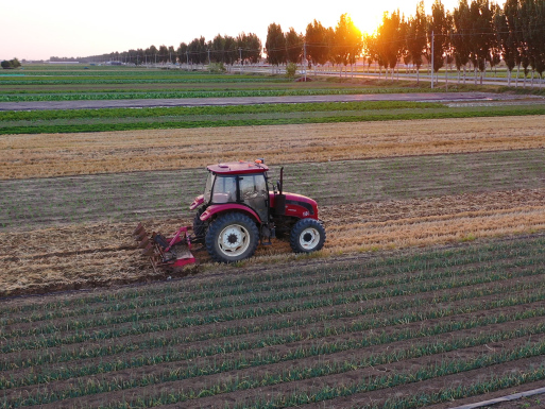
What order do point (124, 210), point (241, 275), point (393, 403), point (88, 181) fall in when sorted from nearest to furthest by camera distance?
point (393, 403)
point (241, 275)
point (124, 210)
point (88, 181)

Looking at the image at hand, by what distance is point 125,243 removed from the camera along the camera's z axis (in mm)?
15164

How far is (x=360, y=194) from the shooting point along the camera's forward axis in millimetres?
20394

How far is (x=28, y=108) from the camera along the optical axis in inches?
2041

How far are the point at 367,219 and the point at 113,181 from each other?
10026 mm

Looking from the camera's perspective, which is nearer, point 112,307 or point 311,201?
point 112,307

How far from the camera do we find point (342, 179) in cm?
2277

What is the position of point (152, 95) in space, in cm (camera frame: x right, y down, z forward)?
(-1292, -1178, 6731)

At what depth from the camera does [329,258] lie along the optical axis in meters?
13.8

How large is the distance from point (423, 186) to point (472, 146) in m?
9.26

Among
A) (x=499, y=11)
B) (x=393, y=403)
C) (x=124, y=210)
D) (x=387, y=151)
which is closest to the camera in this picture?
(x=393, y=403)

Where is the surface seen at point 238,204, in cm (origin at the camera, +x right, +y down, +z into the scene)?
(-70, 0, 1291)

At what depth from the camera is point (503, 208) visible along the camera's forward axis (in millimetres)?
18315

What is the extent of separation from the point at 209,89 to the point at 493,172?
59199 mm

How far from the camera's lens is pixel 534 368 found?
8508 millimetres

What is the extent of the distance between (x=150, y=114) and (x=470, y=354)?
39544 mm

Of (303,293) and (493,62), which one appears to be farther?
(493,62)

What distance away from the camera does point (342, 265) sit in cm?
1317

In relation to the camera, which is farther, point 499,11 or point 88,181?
point 499,11

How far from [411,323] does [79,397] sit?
518 cm

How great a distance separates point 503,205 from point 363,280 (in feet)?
27.8

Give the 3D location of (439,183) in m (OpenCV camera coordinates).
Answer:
(5.87, -0.75, 21.94)

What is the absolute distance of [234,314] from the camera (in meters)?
10.5
